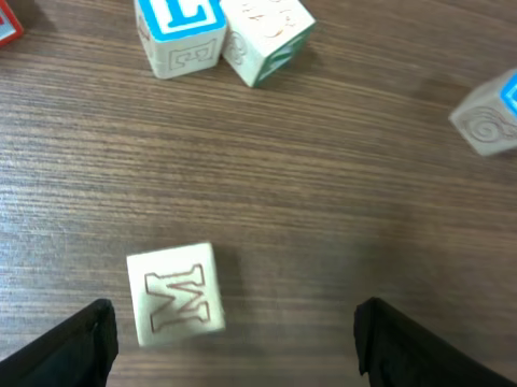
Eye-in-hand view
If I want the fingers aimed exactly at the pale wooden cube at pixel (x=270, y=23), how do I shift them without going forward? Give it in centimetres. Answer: 1.3 right and 7.3 up
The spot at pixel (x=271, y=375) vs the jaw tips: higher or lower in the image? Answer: lower
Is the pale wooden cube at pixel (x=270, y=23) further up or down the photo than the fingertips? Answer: up
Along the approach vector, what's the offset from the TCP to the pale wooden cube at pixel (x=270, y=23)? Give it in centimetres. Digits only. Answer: 9.2
